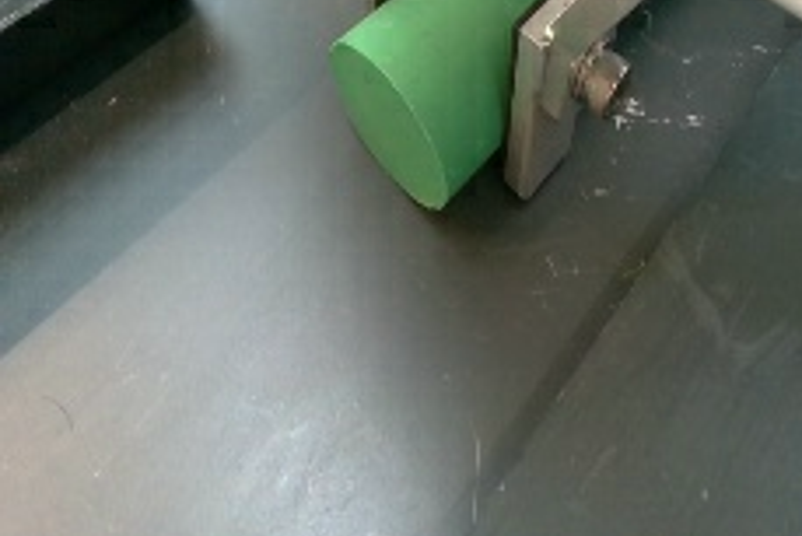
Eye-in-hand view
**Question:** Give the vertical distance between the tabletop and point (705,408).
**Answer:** roughly 0.029 metres

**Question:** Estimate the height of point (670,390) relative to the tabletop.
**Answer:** roughly 0.025 metres

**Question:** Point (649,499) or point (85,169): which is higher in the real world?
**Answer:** point (649,499)

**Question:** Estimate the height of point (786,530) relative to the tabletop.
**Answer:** roughly 0.041 metres

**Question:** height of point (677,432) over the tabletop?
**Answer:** roughly 0.028 metres

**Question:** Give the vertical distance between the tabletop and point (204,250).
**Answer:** roughly 0.000 metres

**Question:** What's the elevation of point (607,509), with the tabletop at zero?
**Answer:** roughly 0.025 metres

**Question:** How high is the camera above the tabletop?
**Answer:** roughly 0.116 metres

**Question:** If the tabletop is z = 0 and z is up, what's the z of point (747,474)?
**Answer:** roughly 0.036 metres

